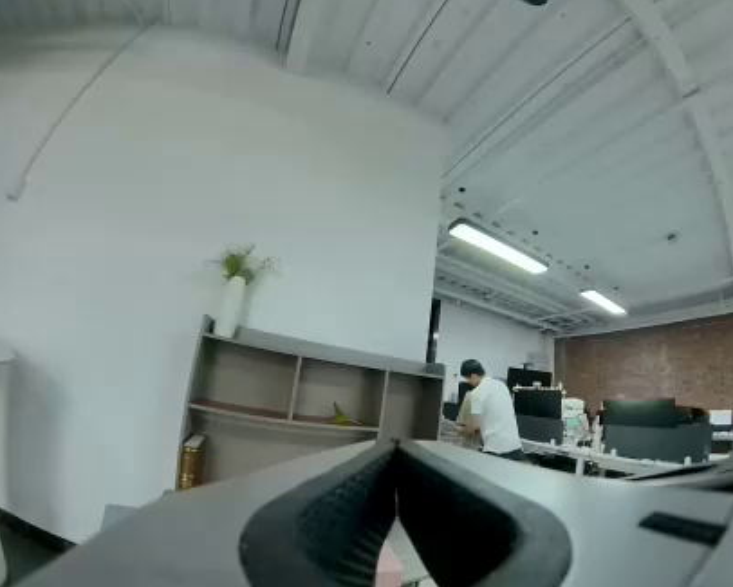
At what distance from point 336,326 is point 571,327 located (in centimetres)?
519.5

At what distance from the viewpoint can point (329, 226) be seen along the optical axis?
110.5 centimetres

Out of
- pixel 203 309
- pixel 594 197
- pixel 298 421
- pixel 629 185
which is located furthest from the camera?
pixel 594 197

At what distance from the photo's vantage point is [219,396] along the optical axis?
0.81 m

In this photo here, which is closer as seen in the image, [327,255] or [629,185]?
[327,255]

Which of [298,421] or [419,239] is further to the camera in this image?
[419,239]

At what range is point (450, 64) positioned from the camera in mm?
1234

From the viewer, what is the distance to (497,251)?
2.22 m

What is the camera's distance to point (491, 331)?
431.5 centimetres

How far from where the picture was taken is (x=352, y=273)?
3.593ft

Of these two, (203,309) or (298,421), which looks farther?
(203,309)

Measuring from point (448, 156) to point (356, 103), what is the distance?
0.89 meters

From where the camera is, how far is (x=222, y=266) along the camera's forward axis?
855mm

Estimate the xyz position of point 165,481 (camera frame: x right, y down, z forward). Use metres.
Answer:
(-0.680, 0.606, 0.677)

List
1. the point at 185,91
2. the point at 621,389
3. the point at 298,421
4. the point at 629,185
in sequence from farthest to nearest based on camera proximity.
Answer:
the point at 621,389 > the point at 629,185 > the point at 185,91 > the point at 298,421

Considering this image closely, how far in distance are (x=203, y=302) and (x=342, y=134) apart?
999mm

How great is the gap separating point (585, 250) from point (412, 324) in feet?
8.82

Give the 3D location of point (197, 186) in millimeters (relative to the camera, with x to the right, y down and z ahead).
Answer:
(-660, -415, 944)

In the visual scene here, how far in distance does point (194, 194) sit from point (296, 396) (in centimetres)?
85.0

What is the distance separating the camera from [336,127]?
1249 mm

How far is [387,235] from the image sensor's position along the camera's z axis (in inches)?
47.32

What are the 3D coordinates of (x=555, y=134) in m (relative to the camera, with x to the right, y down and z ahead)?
(1.242, -1.094, 1.427)

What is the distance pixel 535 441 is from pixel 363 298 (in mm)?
2413
